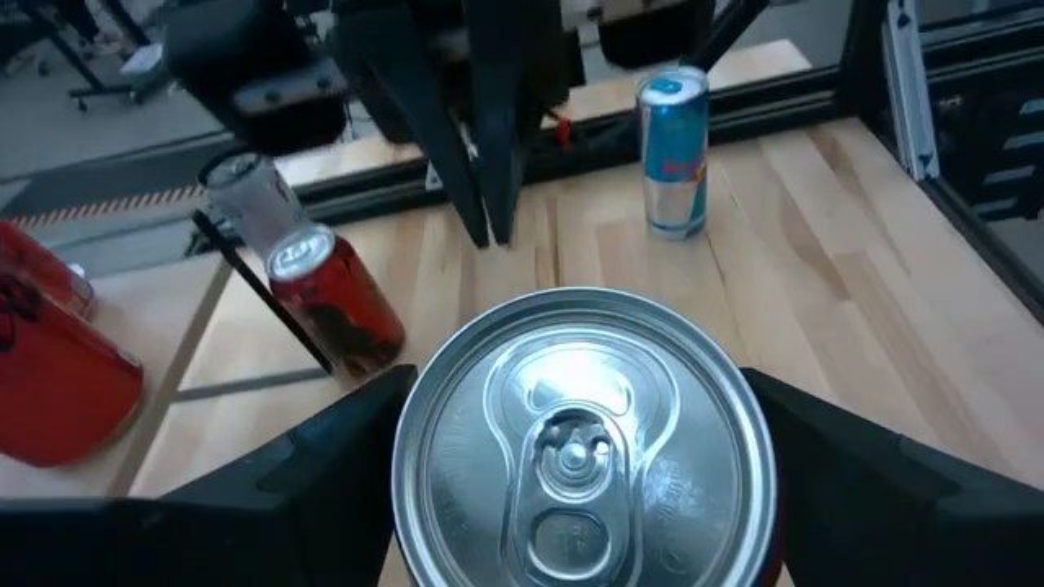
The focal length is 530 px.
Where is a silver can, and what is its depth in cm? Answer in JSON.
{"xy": [584, 465], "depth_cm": 7.3}
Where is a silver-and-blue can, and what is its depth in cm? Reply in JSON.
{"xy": [676, 90], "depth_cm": 38.2}
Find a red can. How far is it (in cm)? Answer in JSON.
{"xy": [320, 282], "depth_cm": 36.6}
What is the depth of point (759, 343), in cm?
38.1
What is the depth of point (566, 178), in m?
0.56
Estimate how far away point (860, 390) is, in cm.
34.2
